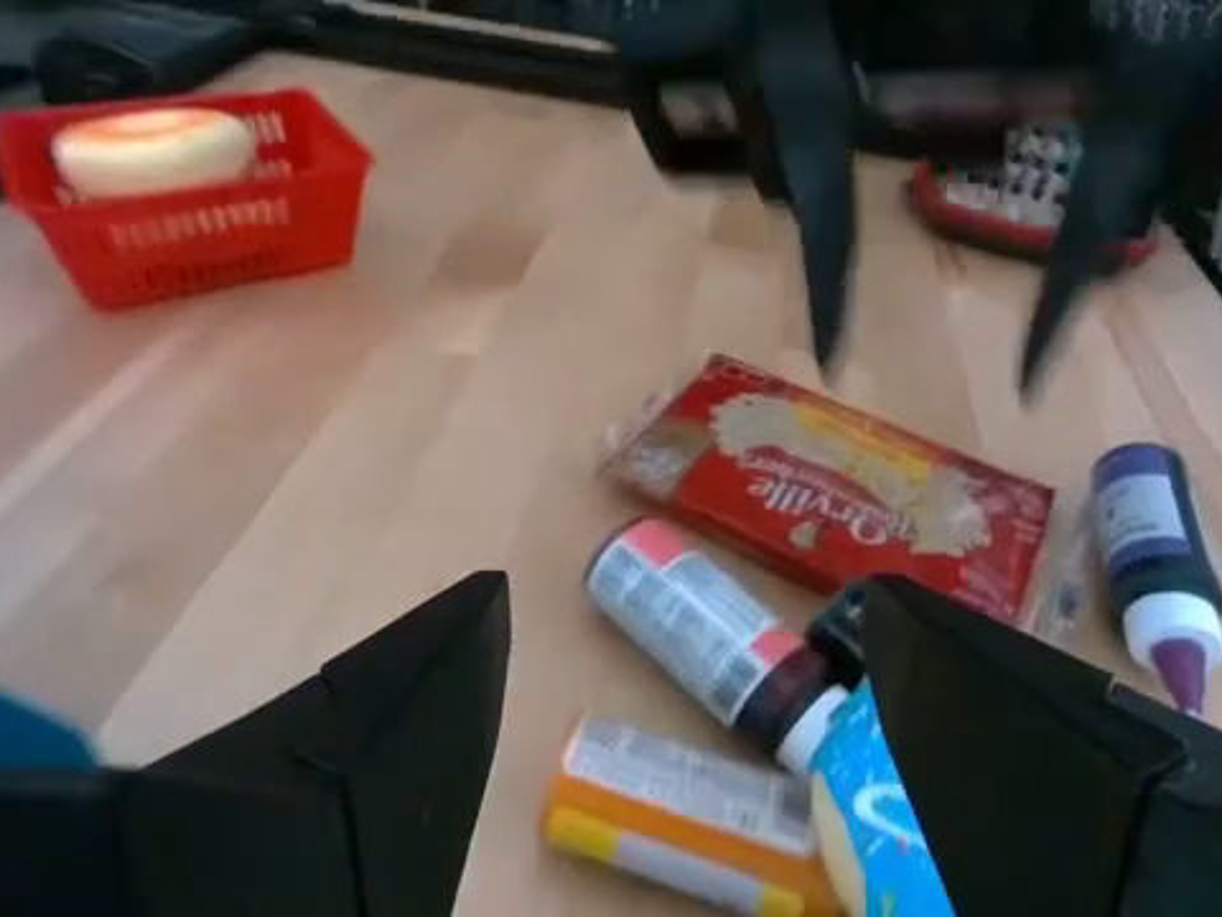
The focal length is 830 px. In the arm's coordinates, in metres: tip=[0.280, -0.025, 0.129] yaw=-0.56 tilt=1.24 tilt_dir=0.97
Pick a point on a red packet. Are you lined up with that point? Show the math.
Red packet: at (831, 497)
Going straight down, the gripper lands: below the image
Offset right in the image ≈ 0.089 m
Offset up in the image ≈ 0.163 m
Image right, in the arm's axes = (cos(yaw), sin(yaw)) = (cos(-0.56), sin(-0.56)) = (0.847, -0.531)
Image up, in the arm's axes = (-sin(yaw), cos(yaw)) = (0.531, 0.847)
Move = offset right × image right + offset up × image up = 0.089 × (0.847, -0.531) + 0.163 × (0.531, 0.847) = (0.162, 0.091) m
Goal = tip + move = (0.280, -0.025) + (0.162, 0.091) = (0.442, 0.066) m
Length of the move = √(0.162² + 0.091²) = 0.186 m
Lined up (within 0.02 m)? 0.186 ≥ 0.02, so no
